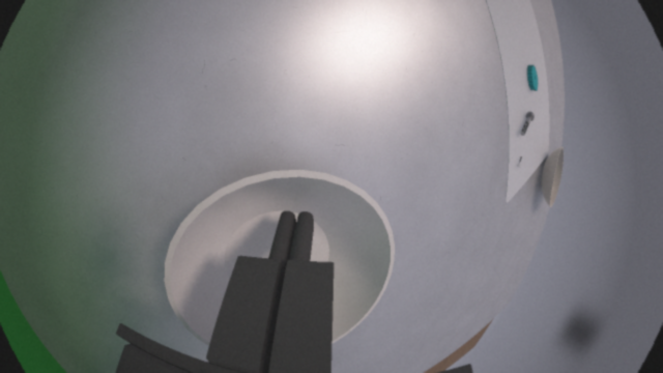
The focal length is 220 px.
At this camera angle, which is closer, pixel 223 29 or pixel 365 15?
pixel 223 29

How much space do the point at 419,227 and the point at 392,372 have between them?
0.300 metres

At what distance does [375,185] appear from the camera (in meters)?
0.153

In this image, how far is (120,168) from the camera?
0.274 feet

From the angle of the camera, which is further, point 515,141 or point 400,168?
point 515,141

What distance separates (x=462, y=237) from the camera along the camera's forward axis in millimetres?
227

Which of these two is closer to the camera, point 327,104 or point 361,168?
point 327,104

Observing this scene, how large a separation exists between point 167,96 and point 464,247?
31.6cm

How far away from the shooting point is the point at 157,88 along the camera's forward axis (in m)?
0.083

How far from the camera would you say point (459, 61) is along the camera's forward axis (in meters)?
0.159

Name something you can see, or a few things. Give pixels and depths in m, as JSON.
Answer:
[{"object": "gear", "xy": [530, 78], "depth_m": 0.224}, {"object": "bowl", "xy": [252, 230], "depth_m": 0.121}, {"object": "bolt", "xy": [528, 118], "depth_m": 0.235}]

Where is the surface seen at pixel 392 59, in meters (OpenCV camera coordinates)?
(0.042, -0.087, 0.133)

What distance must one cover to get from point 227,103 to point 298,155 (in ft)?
0.164

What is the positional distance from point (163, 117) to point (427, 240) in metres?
0.227

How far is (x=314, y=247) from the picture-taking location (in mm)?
141

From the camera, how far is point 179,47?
82 millimetres

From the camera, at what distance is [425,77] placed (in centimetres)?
14.8

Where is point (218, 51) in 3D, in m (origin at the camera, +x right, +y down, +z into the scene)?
(-0.060, -0.071, 0.091)
